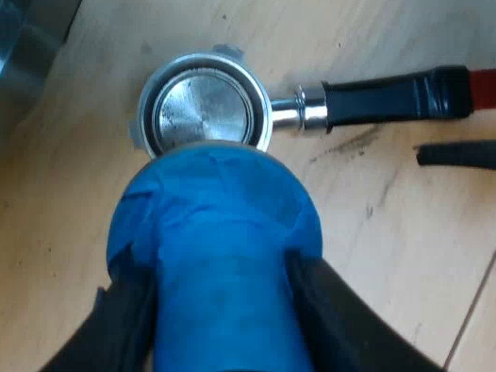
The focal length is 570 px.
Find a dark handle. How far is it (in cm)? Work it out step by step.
Location: (436, 93)
Edge pixels: (327, 103), (470, 91)
Span in the image = √((470 - 327)² + (103 - 91)²) = 144 px
True span ≈ 6.6 cm
Distance = focal length · true span / span in the image = 570 · 6.6 / 144 = 26.1 cm
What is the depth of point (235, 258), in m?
0.103
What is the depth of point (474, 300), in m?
0.311
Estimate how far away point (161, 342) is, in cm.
9.2
